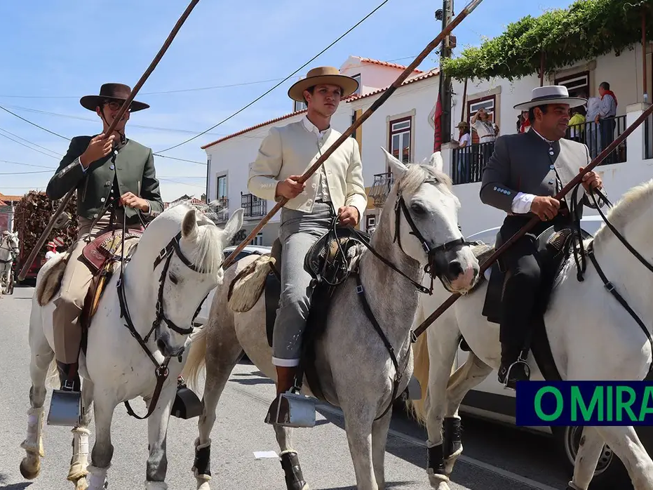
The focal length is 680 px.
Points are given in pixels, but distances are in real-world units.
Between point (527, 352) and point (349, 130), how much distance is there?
1.77 metres

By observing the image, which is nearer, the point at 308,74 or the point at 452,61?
the point at 308,74

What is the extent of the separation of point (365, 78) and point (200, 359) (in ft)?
81.3

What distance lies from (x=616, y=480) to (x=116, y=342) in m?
3.93

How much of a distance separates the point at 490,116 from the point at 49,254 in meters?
14.7

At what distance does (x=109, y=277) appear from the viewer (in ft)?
14.3

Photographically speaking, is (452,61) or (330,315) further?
(452,61)

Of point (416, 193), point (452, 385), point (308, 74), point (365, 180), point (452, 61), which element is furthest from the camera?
point (365, 180)

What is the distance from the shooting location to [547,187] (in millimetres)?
4542

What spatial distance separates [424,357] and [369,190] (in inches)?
772

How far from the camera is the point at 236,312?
15.7 feet

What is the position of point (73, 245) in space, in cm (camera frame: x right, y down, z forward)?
(-180, 0, 484)

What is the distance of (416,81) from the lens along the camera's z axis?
886 inches

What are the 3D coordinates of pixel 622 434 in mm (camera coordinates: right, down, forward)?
(1537, 982, 3502)

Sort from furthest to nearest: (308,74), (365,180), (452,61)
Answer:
(365,180), (452,61), (308,74)

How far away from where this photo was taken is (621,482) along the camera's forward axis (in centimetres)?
526

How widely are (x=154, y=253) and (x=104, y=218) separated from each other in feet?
4.59

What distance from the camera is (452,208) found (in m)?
3.45

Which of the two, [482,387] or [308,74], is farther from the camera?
[482,387]

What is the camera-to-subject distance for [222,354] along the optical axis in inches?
197

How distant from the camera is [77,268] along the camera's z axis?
443cm

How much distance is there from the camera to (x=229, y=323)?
4991 mm

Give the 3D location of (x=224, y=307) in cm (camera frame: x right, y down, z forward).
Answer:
(-76, 47, 506)
